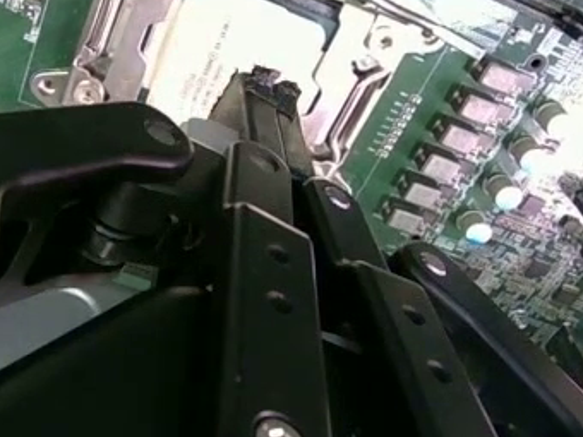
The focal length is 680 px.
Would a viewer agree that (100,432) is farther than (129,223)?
No

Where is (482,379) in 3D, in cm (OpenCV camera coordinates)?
(2.9, 2.4, 11.0)

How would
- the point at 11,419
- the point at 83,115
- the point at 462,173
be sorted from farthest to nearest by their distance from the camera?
the point at 462,173, the point at 83,115, the point at 11,419

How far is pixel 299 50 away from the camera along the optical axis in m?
0.181

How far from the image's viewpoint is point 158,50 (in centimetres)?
17.8

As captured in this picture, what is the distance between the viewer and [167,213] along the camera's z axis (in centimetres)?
10.8

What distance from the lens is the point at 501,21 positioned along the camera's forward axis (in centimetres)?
18.9

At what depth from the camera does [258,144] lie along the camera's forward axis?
0.412 ft

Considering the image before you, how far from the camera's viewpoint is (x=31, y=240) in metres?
0.095

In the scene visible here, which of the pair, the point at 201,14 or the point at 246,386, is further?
the point at 201,14

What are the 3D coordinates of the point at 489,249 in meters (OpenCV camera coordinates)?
(0.064, 0.010, 0.234)

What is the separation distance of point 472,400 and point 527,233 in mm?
155

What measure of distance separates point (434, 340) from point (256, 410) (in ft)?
0.115

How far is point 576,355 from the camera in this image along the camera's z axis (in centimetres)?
24.6

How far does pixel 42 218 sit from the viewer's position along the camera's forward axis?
3.68 inches

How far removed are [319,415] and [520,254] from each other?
180 millimetres

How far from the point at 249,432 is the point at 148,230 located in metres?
0.050

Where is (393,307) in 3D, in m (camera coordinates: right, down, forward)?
(0.014, 0.012, 0.097)

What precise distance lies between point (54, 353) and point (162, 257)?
41mm

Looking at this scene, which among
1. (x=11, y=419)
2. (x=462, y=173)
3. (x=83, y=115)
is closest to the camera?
(x=11, y=419)

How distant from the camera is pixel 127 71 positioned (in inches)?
7.12

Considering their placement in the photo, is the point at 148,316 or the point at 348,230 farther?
the point at 348,230
